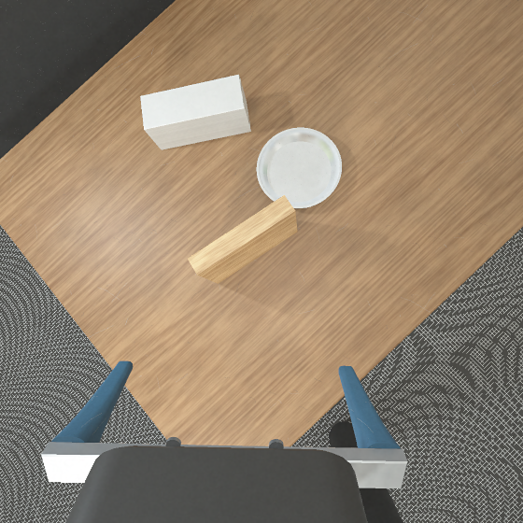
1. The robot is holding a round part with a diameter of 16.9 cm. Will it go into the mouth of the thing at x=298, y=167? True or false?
false
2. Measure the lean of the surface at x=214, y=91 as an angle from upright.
90 deg
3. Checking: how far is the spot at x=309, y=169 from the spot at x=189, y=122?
17.4 cm
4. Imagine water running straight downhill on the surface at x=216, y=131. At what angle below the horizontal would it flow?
90 deg
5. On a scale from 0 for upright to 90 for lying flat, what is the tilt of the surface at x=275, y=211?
90 deg
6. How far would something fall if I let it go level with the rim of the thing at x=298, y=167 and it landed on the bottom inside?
1.5 cm
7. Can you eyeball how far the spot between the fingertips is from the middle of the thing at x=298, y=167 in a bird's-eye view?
23.0 cm
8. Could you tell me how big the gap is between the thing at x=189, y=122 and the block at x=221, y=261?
14.2 cm
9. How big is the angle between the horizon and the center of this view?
79 deg
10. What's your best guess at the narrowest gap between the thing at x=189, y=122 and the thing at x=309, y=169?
3.7 cm
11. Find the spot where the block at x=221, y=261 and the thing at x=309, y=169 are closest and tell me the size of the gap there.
1.0 cm
